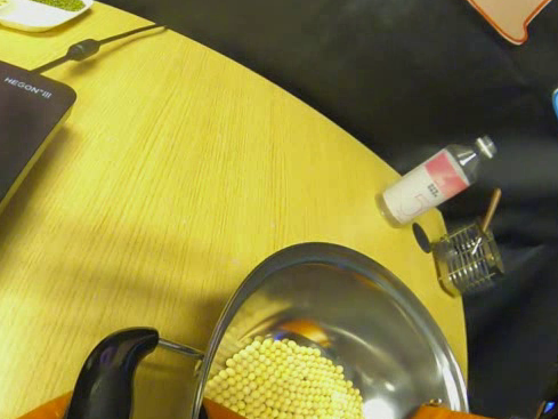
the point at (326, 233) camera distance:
383 mm
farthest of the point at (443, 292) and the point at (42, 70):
the point at (443, 292)
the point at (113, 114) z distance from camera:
278 mm
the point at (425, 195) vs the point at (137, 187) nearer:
the point at (137, 187)
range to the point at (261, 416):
186 mm
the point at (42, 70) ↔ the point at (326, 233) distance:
325 mm
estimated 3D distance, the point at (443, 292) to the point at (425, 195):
205 mm
